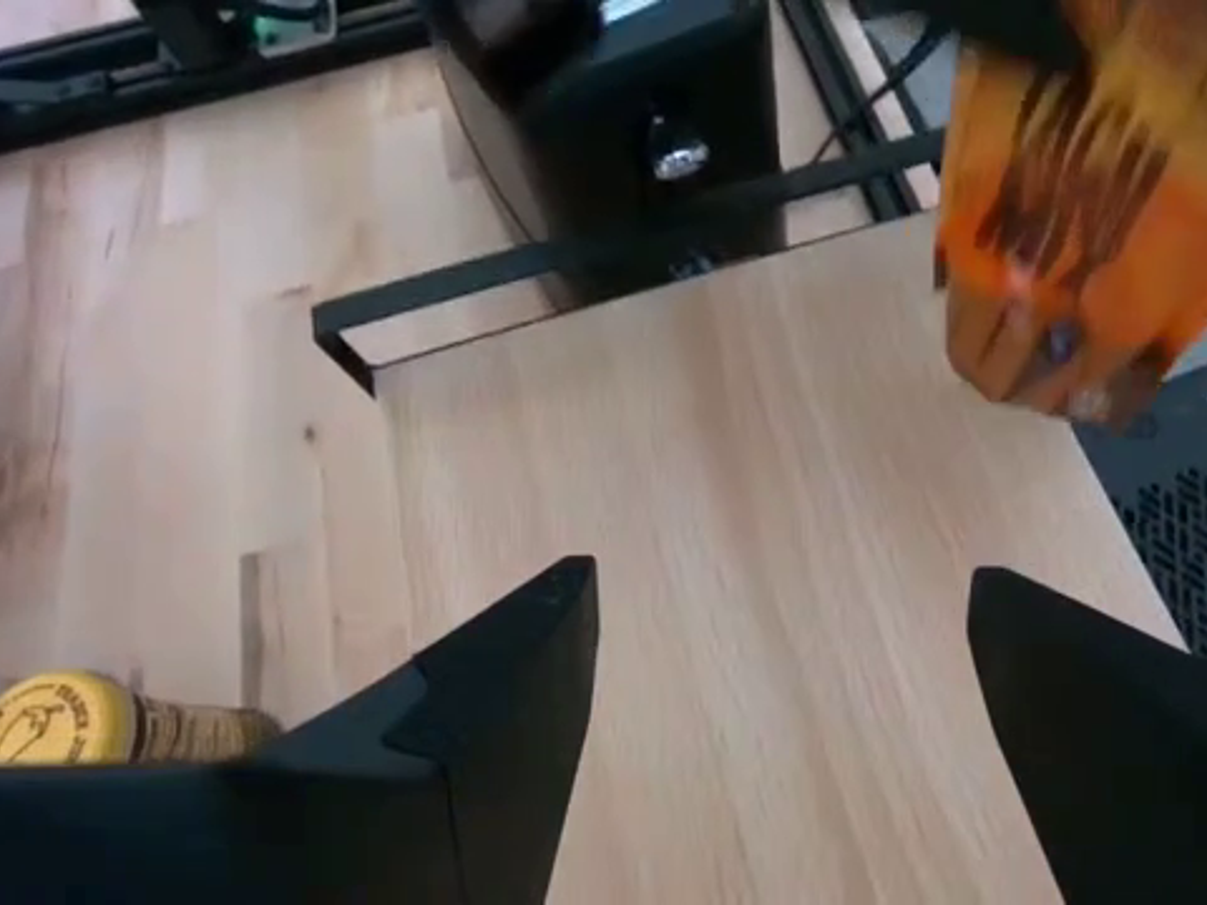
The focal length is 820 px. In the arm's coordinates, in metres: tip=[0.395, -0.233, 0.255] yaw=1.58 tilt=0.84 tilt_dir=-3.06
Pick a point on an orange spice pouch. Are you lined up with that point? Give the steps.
Orange spice pouch: pixel (1137, 167)
Spot straight below the gripper: (788, 734)
Gap right in the image ≈ 0.066 m
Gap up in the image ≈ 0.081 m
Image right, in the arm's axes = (cos(yaw), sin(yaw)) = (cos(1.58), sin(1.58)) = (-0.009, 1.000)
Image up, in the arm's axes = (-sin(yaw), cos(yaw)) = (-1.000, -0.009)
Move = gap right × image right + gap up × image up = 0.066 × (-0.009, 1.000) + 0.081 × (-1.000, -0.009) = (-0.082, 0.065) m
New position = tip + move = (0.395, -0.233) + (-0.082, 0.065) = (0.313, -0.168) m
Distance to move = √((-0.082)² + 0.065²) = 0.105 m
Lined up (within 0.02 m)? 0.105 ≥ 0.02, so no
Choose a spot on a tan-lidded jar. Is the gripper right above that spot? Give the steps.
Tan-lidded jar: pixel (69, 720)
Spot straight below the gripper: (788, 734)
Gap right in the image ≈ -0.231 m
Gap up in the image ≈ 0.011 m
Image right, in the arm's axes = (cos(yaw), sin(yaw)) = (cos(1.58), sin(1.58)) = (-0.009, 1.000)
Image up, in the arm's axes = (-sin(yaw), cos(yaw)) = (-1.000, -0.009)
Move = gap right × image right + gap up × image up = -0.231 × (-0.009, 1.000) + 0.011 × (-1.000, -0.009) = (-0.009, -0.231) m
New position = tip + move = (0.395, -0.233) + (-0.009, -0.231) = (0.386, -0.464) m
Distance to move = √((-0.009)² + (-0.231)²) = 0.231 m
Lined up (within 0.02 m)? 0.231 ≥ 0.02, so no
